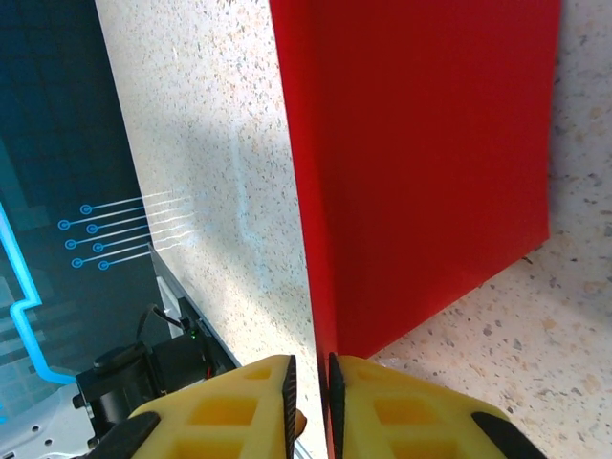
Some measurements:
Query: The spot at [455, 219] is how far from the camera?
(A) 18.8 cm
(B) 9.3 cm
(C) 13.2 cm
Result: (B) 9.3 cm
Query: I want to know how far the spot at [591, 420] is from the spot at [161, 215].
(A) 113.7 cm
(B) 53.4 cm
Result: (B) 53.4 cm
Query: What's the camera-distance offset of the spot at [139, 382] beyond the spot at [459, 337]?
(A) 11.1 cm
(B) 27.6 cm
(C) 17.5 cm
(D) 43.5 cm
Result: (B) 27.6 cm
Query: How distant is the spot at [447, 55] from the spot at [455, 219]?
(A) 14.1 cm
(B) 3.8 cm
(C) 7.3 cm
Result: (B) 3.8 cm
